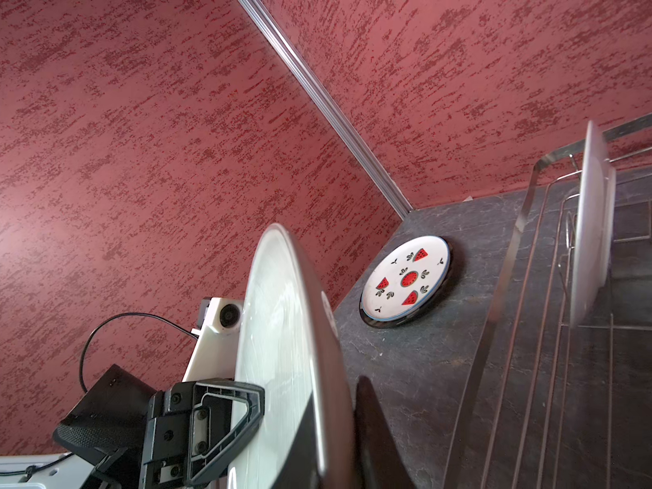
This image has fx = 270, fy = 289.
The additional distance from the camera to the spot at (316, 206), beyond the spot at (399, 388), is 37.1 cm.
Looking through the camera, the spot at (144, 102) is about 62.0 cm away.
Measured in 3D, the distance from the spot at (144, 102) to the spot at (26, 167) is 24.2 cm.
distance from the spot at (45, 382) to the spot at (316, 206) is roughly 65.5 cm
From the viewpoint of this photo, the spot at (45, 382) is 55.9 cm away.
The spot at (78, 215) appears at a camera distance of 57.8 cm.
The straight-line distance between the spot at (399, 388) and the spot at (78, 215) is 68.0 cm.
